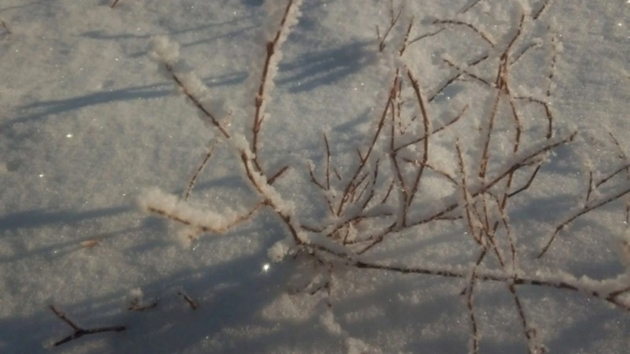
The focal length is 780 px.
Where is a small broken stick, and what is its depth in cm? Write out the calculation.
Position in the image: (80, 330)
Edge pixels: (55, 314), (126, 329)
Size in the image = sqrt((126 - 55)^2 + (329 - 314)^2) = 73 px
Actual size: about 6.5 cm
Depth = focal length * actual size / size in the image = 780 * 6.5 / 73 = 69.5 cm
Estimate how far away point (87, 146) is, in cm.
83.9
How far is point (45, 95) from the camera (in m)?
0.88
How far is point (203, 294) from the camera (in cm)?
72.8
